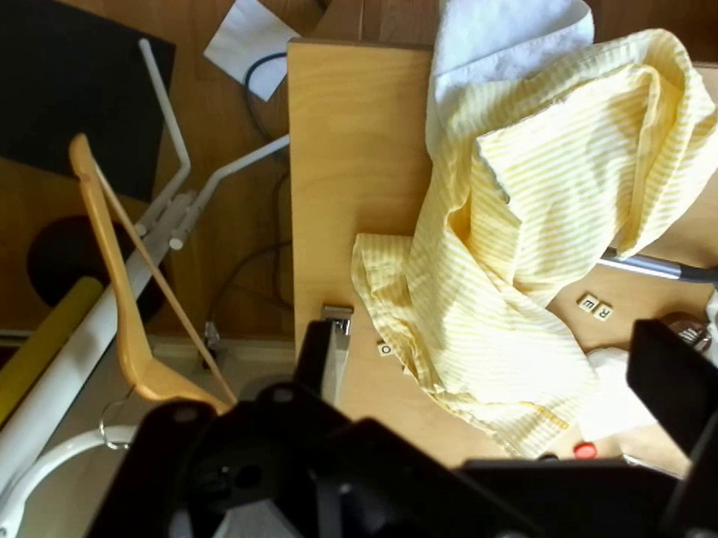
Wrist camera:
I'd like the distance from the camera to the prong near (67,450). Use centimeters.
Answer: 49.2 centimeters
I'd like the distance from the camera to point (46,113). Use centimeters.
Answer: 126.1 centimeters
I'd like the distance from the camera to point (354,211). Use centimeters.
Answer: 57.2 centimeters
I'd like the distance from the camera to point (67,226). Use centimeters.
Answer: 137.9 centimeters
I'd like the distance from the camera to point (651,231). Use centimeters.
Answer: 52.4 centimeters
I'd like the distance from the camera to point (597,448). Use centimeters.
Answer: 75.9 centimeters
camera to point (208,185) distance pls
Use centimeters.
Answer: 99.6 centimeters
